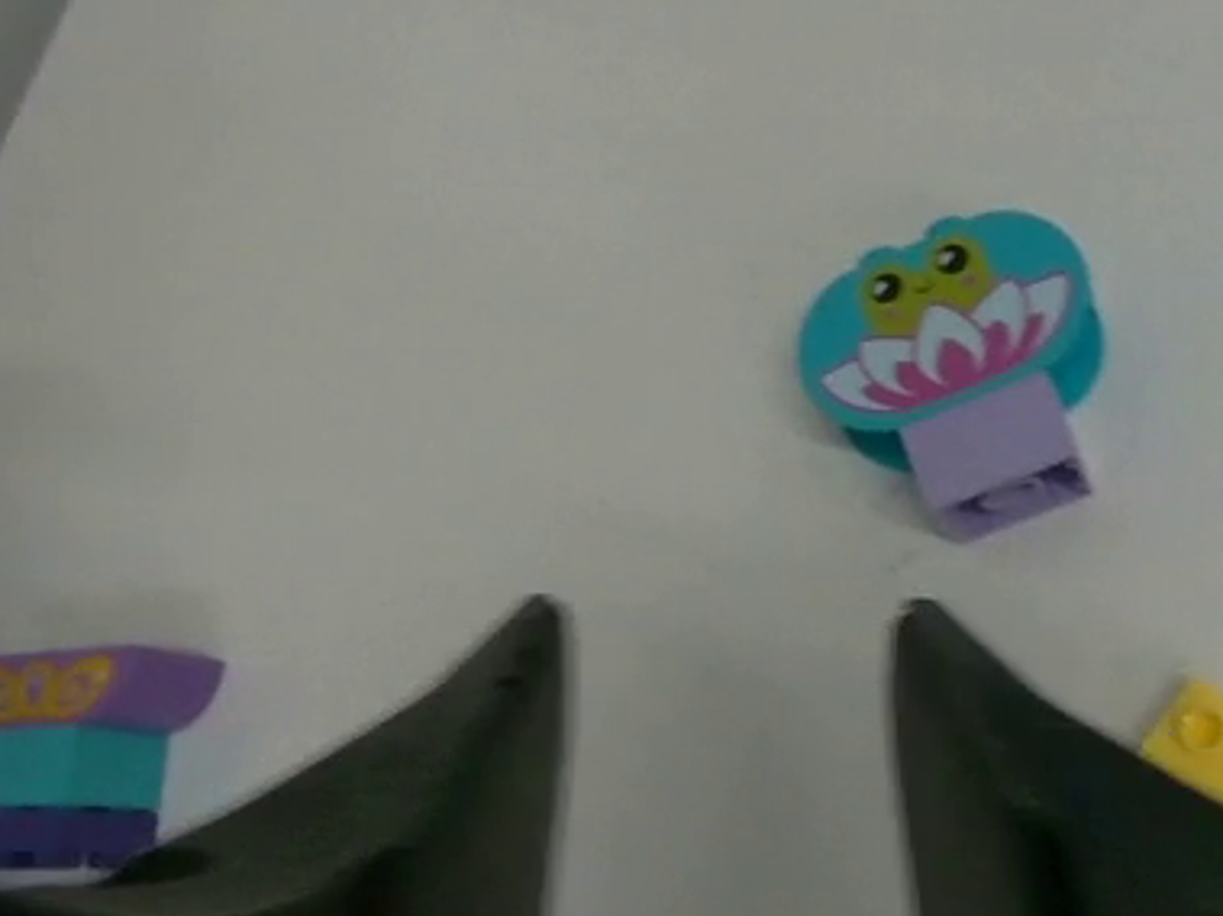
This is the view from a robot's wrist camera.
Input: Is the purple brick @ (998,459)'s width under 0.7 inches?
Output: nope
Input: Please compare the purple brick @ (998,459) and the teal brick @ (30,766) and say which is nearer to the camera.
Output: purple brick
